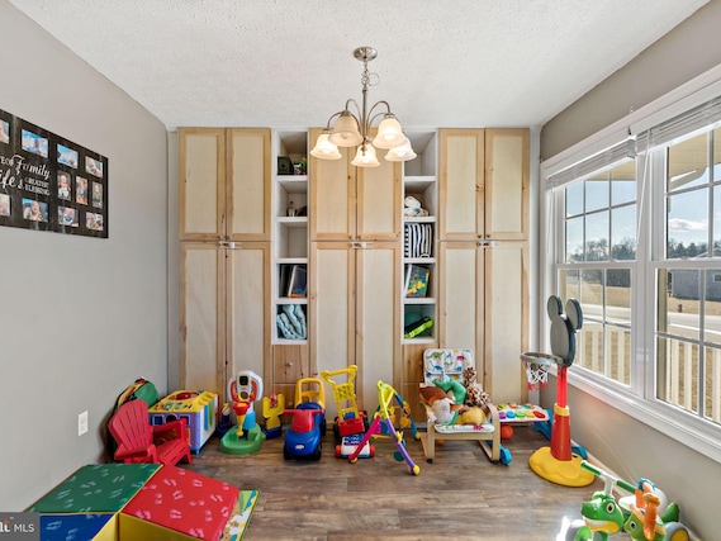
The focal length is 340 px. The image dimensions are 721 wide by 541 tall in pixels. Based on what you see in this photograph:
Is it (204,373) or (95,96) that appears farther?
(204,373)

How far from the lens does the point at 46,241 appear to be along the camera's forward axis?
168 cm

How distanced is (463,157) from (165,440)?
3026 millimetres

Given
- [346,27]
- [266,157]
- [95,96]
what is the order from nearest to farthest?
[346,27] → [95,96] → [266,157]

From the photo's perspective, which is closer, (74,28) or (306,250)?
(74,28)

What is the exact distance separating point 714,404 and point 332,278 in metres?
2.27

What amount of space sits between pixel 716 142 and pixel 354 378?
2.46 metres

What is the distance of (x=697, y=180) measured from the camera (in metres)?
1.67

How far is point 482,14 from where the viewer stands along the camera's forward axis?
1.56 metres

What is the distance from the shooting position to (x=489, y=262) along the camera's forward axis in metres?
2.79

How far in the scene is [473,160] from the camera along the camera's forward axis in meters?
2.79

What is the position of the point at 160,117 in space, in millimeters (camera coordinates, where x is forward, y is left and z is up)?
(2613, 1533, 1173)

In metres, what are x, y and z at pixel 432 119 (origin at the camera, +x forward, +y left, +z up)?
(2.65, -0.56, 1.16)

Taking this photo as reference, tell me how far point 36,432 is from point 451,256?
2.71 metres

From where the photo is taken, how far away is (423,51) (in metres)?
1.81

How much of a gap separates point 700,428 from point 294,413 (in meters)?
2.17

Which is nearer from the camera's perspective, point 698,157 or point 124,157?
point 698,157

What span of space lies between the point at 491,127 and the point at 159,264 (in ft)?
9.38

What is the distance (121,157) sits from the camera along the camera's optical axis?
2247mm

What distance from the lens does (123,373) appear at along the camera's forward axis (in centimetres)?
226

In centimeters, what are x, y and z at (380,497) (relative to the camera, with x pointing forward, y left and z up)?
(192, -11, -127)

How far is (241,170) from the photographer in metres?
2.75

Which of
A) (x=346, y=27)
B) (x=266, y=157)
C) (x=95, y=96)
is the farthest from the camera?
(x=266, y=157)
